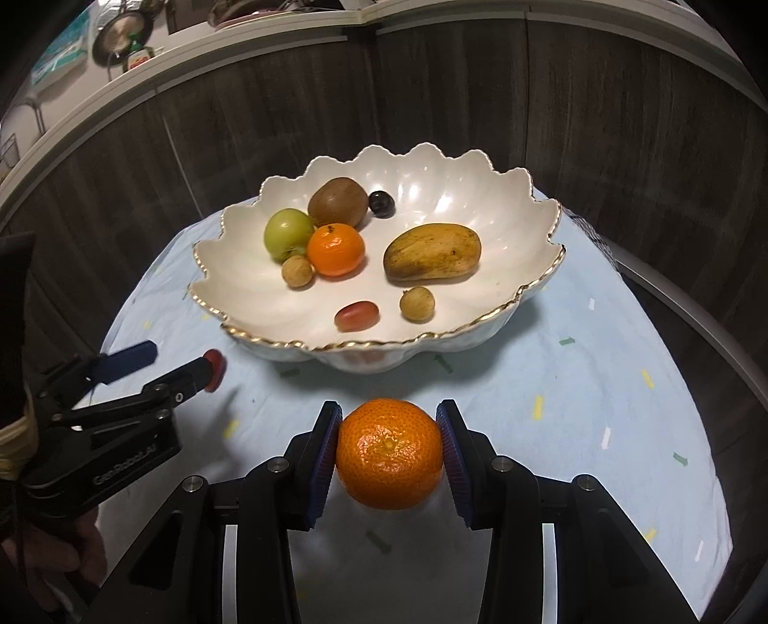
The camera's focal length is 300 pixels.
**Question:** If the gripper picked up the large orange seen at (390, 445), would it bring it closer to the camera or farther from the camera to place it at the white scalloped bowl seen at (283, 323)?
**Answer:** farther

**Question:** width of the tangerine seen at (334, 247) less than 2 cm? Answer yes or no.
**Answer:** no

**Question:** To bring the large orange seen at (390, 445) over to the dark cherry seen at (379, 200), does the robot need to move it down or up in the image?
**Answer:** up

